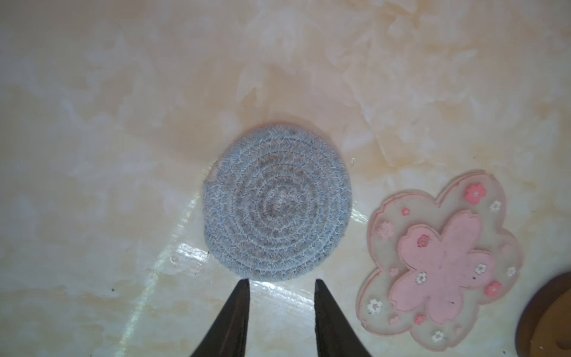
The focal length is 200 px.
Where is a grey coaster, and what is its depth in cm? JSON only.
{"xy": [278, 185], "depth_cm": 13.8}
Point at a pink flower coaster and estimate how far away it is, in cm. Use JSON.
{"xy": [455, 253], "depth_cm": 17.0}
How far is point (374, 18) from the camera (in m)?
0.132
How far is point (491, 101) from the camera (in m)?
0.152
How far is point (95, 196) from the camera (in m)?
0.129
